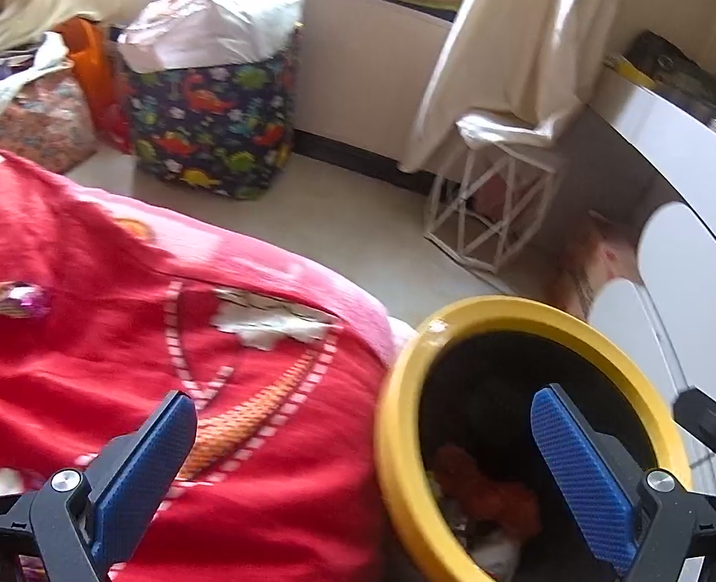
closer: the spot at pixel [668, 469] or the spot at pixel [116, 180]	the spot at pixel [668, 469]
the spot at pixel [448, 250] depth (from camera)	127.4 centimeters
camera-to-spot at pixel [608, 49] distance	94.9 centimeters
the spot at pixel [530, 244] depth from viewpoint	140.5 centimeters
